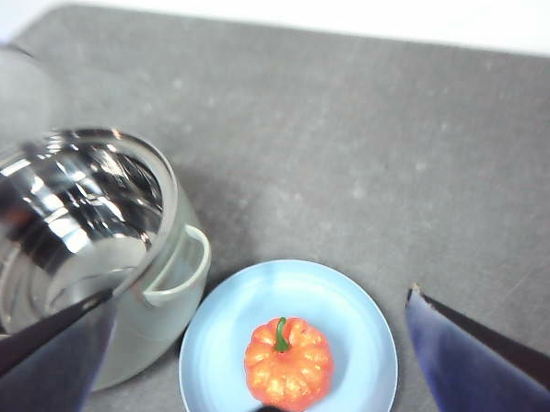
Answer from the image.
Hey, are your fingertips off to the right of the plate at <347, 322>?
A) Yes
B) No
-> B
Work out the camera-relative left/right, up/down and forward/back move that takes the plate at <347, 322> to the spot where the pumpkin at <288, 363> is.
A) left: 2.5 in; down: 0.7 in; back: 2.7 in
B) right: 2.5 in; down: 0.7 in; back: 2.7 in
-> A
